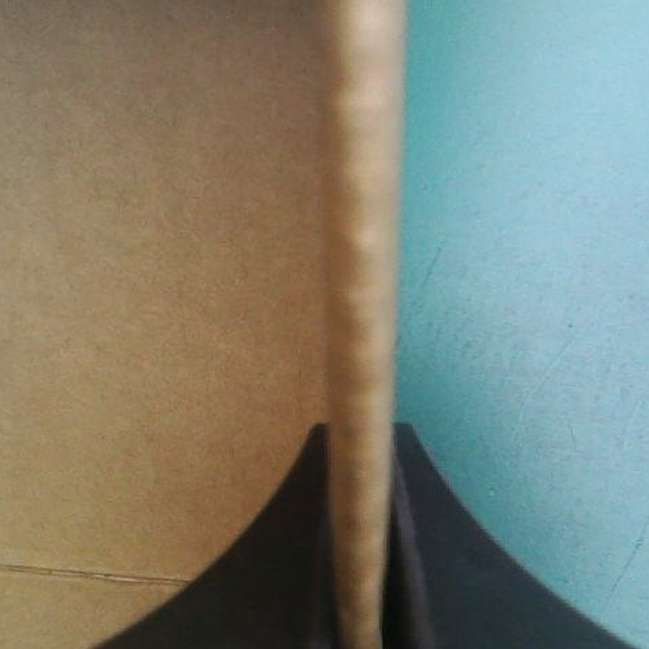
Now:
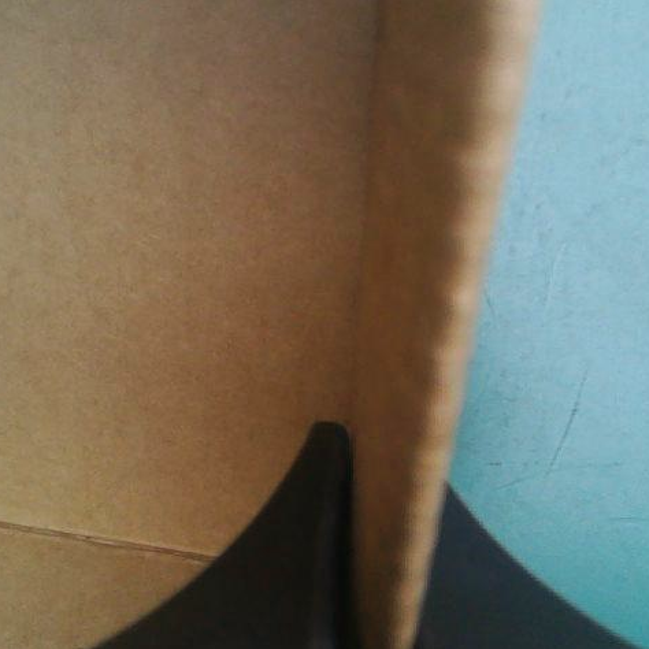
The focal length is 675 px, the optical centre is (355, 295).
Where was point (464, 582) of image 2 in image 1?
on the gripper
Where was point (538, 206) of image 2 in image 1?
[621, 365]
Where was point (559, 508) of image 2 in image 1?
[616, 632]
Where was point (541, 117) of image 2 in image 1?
[630, 296]
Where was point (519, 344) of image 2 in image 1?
[594, 477]
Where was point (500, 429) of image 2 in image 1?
[570, 548]
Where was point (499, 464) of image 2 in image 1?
[565, 580]
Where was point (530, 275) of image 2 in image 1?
[609, 421]
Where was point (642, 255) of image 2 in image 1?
out of view
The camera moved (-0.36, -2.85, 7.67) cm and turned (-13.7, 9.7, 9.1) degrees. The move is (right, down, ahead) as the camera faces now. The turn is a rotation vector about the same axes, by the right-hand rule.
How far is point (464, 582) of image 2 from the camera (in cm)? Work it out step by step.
Same point in image 1: it moves with the camera, so can't triangulate
Estimated depth ≈ 7.3 cm
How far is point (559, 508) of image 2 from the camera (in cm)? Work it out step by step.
Same point in image 1: (616, 632)
Lens distortion: small
With the camera's turn undone = (616, 632) rotated by (13.7, -9.7, -9.1) degrees = (509, 407)
Shift in y = 407 - 508 = -101 px
Pixels from centre = 407 - 295 = 112 px
Depth = (focal length × move down - pixels from centre × move ahead) / shift = (675 × (-2.85) - 112 × 7.67) / (-101) = (-1923.75 - 859.04) / (-101) = -2782.79 / (-101) = 27.6 cm
